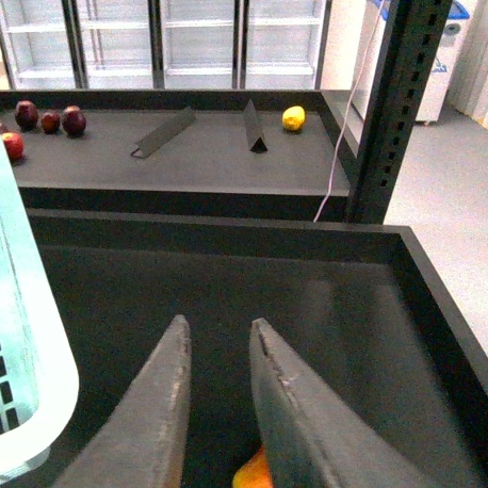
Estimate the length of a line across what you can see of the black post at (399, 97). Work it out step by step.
True span ≈ 7.3 cm
Endpoints: (372, 89), (419, 104)
Span in the image = √((419 − 372)² + (104 − 89)²) = 49 px
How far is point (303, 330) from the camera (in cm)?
65.4
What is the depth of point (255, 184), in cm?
101.2
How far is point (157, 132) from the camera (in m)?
1.270
